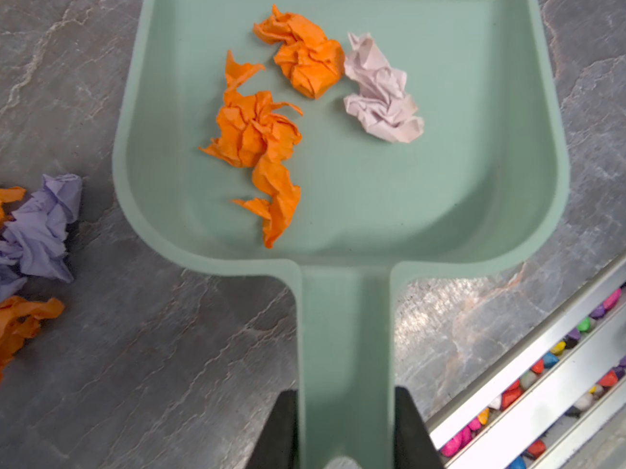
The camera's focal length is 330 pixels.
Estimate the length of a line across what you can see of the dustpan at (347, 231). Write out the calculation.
Physical size ≈ 11.7 cm
Opposite edges: (133, 227), (548, 236)
Apparent size = √((548 - 133)² + (236 - 227)²) = 415 px
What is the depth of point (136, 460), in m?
0.155
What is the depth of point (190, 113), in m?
0.128
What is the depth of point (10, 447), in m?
0.150
